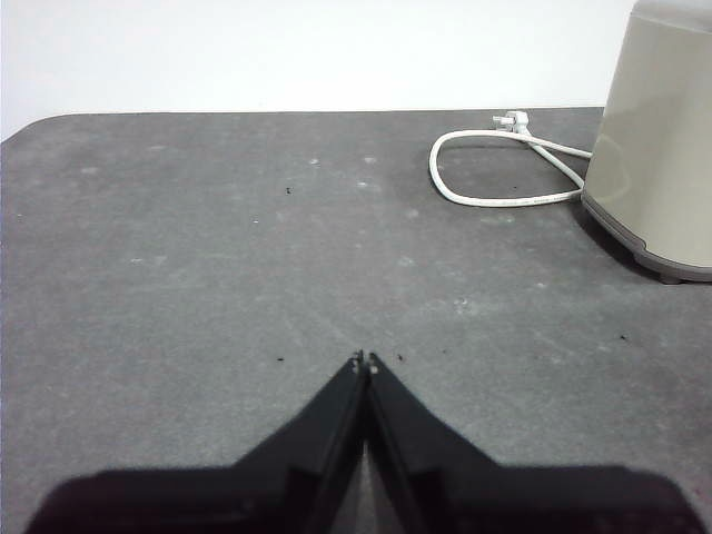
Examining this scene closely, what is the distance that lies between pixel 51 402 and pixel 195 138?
0.429 m

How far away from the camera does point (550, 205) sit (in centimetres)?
49.3

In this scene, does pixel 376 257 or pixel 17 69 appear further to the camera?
pixel 17 69

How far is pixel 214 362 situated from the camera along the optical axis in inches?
11.89

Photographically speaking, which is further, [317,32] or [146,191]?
[317,32]

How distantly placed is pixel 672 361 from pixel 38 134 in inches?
28.08

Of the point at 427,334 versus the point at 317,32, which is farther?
the point at 317,32

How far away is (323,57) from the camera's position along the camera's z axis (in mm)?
714

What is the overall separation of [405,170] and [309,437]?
0.496 m

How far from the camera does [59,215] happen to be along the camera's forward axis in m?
0.453

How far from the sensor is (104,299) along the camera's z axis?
13.79 inches

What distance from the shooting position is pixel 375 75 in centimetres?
73.7

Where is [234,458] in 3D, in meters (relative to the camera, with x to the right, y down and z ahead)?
(-0.063, 0.093, 0.247)

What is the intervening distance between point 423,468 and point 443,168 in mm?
519

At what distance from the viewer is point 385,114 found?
2.423ft

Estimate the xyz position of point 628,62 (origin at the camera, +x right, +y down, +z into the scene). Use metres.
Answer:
(0.197, -0.153, 0.379)

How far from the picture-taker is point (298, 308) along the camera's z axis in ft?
1.138

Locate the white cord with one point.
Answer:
[501,184]
